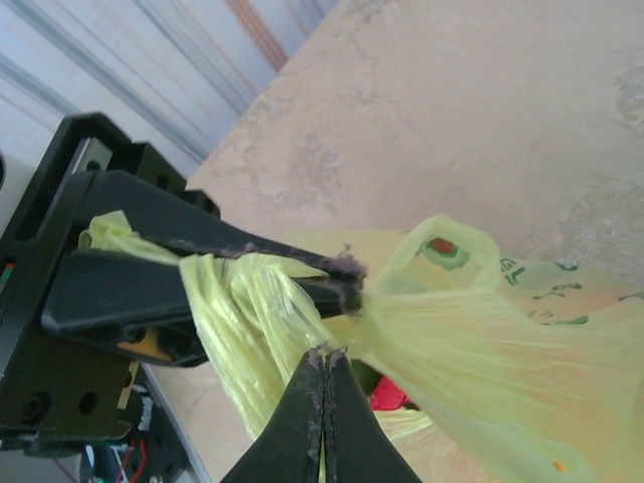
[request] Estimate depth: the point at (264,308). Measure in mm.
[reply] ~100 mm.
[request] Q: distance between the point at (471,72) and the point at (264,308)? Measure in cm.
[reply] ~45.9 cm.
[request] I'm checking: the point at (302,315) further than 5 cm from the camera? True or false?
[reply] True.
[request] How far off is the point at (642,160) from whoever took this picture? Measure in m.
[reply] ~0.332 m.
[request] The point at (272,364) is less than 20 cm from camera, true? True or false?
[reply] True.
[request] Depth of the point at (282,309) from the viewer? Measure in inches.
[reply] ~3.9 in.
